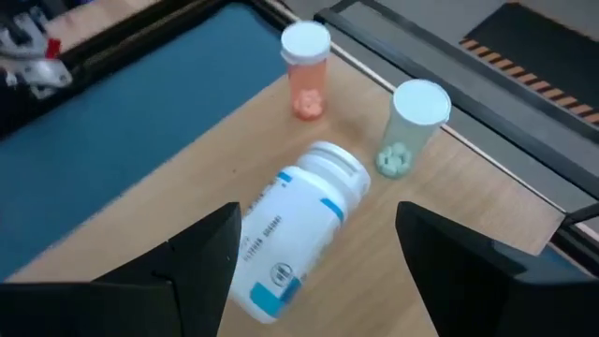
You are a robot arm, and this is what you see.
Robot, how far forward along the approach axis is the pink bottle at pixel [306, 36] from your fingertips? 81 mm along the approach axis.
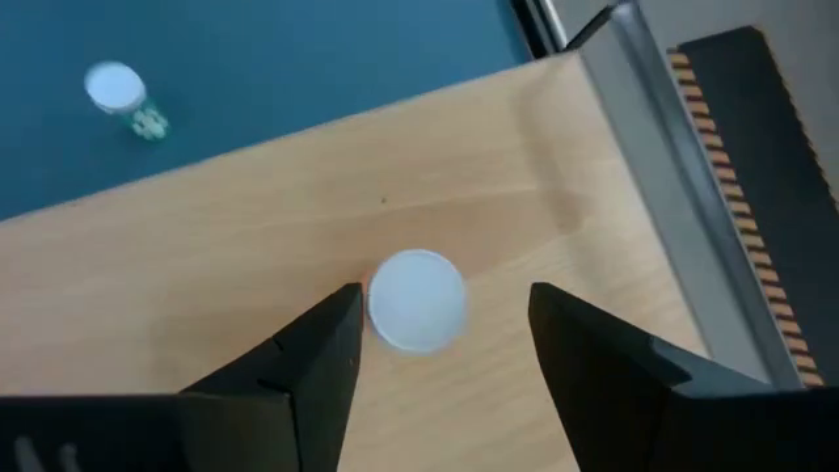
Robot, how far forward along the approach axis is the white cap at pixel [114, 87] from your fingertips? 151 mm along the approach axis.
